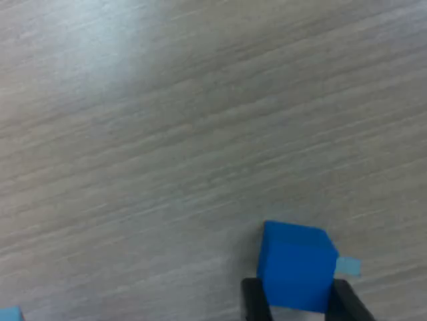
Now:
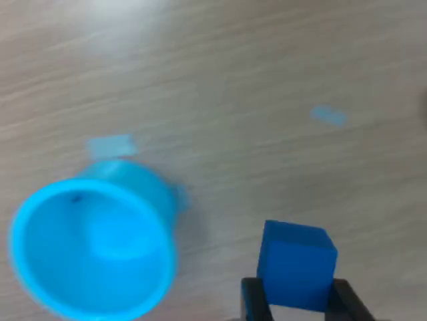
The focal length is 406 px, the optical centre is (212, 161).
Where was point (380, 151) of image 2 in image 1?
[426, 312]
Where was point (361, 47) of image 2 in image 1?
[373, 152]
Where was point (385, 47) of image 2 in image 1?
[414, 150]
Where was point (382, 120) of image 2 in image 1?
[423, 264]
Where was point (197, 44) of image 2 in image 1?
[113, 164]
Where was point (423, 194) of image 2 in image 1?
out of view
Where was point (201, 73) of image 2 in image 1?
[122, 207]
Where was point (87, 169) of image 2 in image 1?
out of view
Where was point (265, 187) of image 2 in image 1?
out of view
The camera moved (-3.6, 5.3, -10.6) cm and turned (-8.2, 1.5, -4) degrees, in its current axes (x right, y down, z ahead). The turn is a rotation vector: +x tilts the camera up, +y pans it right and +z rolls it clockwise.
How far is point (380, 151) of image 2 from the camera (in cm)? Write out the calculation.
In image 1: (426, 312)
Lens distortion: small
With the camera's turn undone = (426, 312) rotated by (8.2, -1.5, 4) degrees = (395, 261)
Parallax in y = 261 - 151 = 110 px
Pixels from centre = 261 - 161 = 100 px
Depth = (focal length * move down - pixels from centre * move ahead) / parallax = (406 * 5.3 - 100 * (-10.6)) / 110 = (2151.8 - (-1060)) / 110 = 3211.8 / 110 = 29.2 cm
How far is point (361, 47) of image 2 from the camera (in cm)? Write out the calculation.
In image 1: (373, 152)
Lens distortion: small
With the camera's turn undone = (373, 152) rotated by (8.2, -1.5, 4) degrees = (365, 105)
Parallax in y = 105 - 47 = 58 px
Pixels from centre = 105 - 161 = -56 px
Depth = (focal length * move down - pixels from centre * move ahead) / parallax = (406 * 5.3 - (-56) * (-10.6)) / 58 = (2151.8 - 593.6) / 58 = 1558.2 / 58 = 26.9 cm
